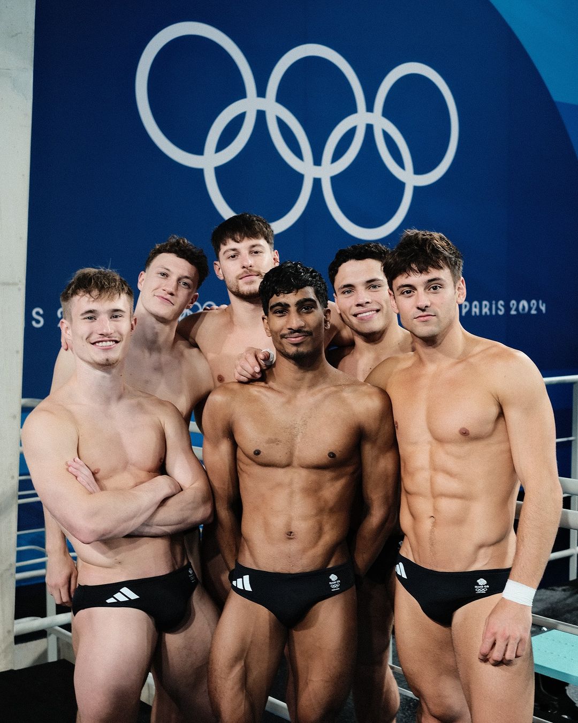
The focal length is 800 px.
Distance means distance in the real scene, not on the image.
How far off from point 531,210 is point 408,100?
2158 millimetres

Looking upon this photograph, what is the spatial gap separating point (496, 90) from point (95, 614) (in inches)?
289

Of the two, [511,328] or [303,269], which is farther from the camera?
[511,328]

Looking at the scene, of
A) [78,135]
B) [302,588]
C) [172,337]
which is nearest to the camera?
[302,588]

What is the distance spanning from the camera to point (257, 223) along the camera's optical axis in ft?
11.6

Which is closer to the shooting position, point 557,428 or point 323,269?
point 323,269

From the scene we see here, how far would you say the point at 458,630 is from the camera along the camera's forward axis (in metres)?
2.64

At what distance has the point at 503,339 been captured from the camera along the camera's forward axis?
326 inches

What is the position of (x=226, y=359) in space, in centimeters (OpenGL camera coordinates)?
(-28, 1, -353)

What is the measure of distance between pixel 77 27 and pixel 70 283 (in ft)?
10.6

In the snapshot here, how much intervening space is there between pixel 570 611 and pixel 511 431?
159 inches

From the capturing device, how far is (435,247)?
8.91ft

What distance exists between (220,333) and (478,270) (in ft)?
17.0

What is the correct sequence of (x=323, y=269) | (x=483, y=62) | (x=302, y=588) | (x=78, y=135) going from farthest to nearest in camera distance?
(x=483, y=62) > (x=323, y=269) > (x=78, y=135) > (x=302, y=588)

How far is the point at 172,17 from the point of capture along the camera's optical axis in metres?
5.89

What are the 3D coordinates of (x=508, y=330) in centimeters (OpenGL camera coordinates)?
(231, 33, -841)

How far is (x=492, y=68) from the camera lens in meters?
8.32

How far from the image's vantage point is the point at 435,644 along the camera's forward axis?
2.72 m

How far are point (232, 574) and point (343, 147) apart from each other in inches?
196

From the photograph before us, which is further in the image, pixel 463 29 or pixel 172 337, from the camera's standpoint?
pixel 463 29

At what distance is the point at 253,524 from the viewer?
9.39 feet

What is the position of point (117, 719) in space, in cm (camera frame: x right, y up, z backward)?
(-59, -123, -275)

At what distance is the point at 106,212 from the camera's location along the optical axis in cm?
564
